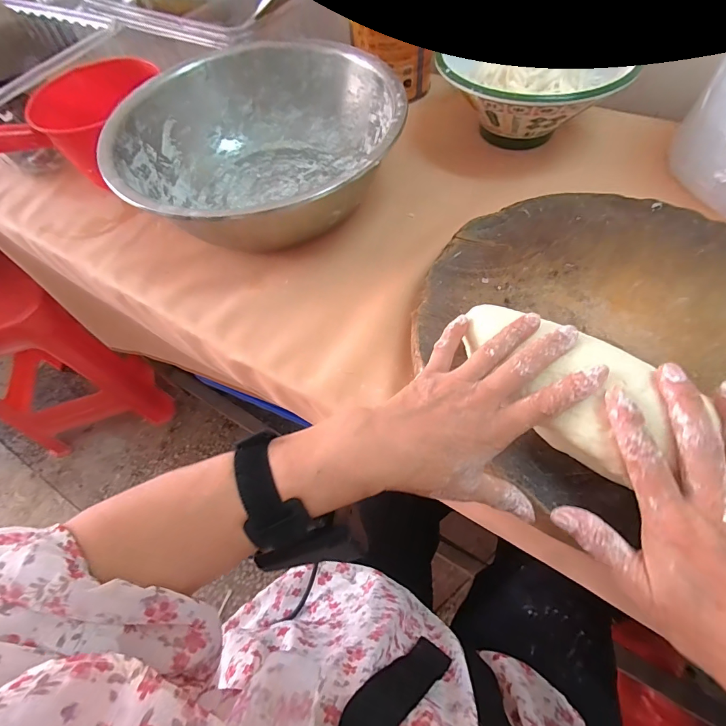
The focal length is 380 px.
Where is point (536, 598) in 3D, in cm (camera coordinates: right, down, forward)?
(20.8, 28.2, 45.9)

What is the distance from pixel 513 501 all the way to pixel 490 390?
7.7cm

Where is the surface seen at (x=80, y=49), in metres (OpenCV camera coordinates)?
(-0.396, -0.440, 0.538)

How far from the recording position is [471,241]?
1.305 ft

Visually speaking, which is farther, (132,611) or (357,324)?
(357,324)

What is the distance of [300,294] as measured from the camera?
43.6 cm

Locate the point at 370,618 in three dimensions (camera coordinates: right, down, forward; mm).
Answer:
(6, 218, 328)

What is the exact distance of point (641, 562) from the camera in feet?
0.706

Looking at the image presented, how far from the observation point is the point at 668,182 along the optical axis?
461 mm

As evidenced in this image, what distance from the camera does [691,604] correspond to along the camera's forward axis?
19.4 centimetres

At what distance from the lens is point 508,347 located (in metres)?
0.265

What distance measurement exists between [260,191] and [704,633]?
0.589 m

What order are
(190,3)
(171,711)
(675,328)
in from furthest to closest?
(190,3) → (675,328) → (171,711)

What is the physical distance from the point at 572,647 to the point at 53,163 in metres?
0.946

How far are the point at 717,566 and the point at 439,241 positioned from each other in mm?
372

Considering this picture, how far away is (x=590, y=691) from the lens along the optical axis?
1.262 feet

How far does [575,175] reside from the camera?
493 millimetres

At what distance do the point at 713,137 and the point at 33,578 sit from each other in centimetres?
67.2

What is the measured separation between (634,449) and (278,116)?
2.012 ft

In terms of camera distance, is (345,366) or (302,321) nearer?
(345,366)

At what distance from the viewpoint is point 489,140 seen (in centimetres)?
55.4

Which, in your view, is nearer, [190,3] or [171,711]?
[171,711]

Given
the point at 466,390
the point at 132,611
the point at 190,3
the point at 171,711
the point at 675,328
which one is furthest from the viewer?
the point at 190,3
